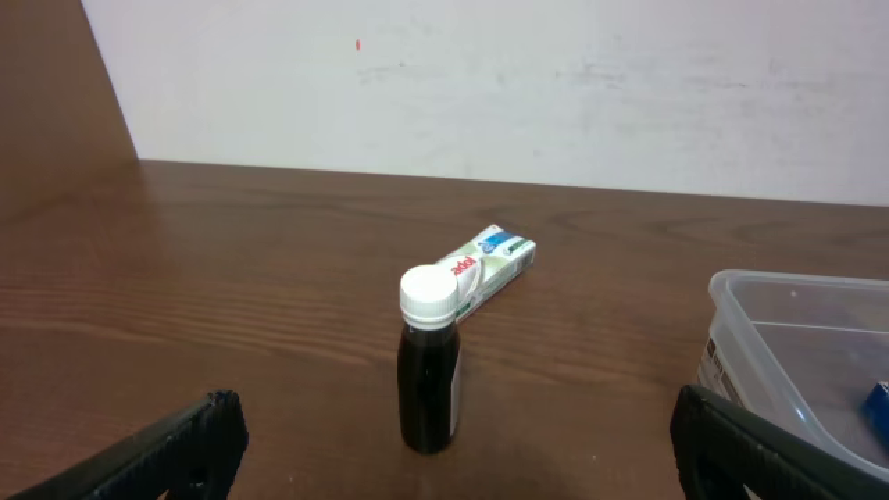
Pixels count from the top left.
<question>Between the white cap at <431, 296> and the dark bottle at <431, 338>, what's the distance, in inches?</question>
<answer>about 0.9 in</answer>
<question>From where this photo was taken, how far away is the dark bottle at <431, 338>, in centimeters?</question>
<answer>about 23.4 cm</answer>
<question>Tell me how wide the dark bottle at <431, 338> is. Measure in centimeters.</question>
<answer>about 3.4 cm</answer>
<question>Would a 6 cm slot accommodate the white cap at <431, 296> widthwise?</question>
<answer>yes</answer>
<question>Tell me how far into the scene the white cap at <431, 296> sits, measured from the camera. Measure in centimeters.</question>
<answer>about 22.6 cm</answer>
